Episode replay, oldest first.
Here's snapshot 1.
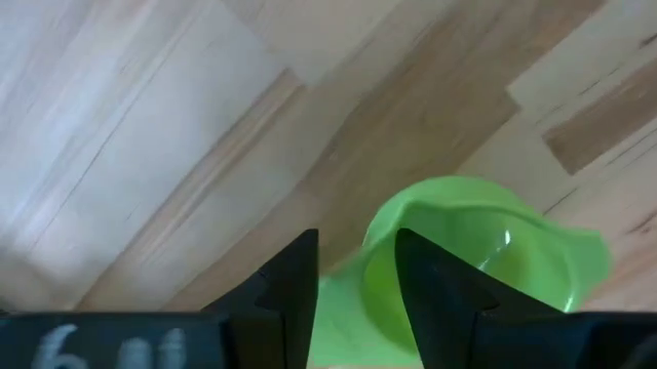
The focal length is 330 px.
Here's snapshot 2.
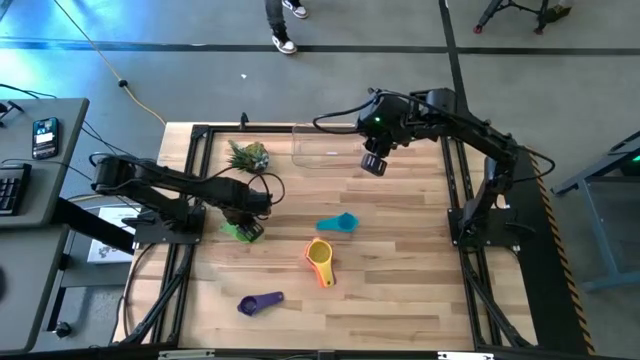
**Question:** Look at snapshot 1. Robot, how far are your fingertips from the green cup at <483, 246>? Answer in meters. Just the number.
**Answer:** 0.040

